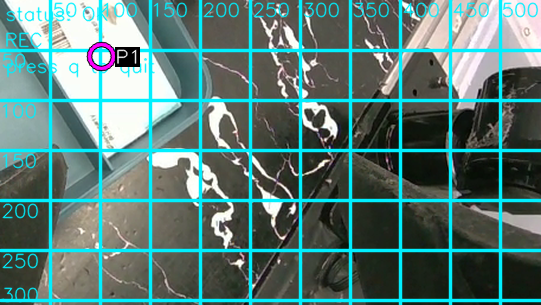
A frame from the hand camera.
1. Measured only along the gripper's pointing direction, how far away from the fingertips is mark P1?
104 mm
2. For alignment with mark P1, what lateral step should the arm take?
56 mm left
